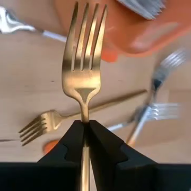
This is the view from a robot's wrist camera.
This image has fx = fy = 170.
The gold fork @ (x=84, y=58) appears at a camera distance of 0.104 meters.
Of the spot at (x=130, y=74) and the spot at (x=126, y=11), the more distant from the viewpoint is the spot at (x=130, y=74).
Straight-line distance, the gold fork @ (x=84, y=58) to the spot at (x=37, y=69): 0.080 meters.
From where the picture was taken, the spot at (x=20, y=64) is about 0.155 meters away.
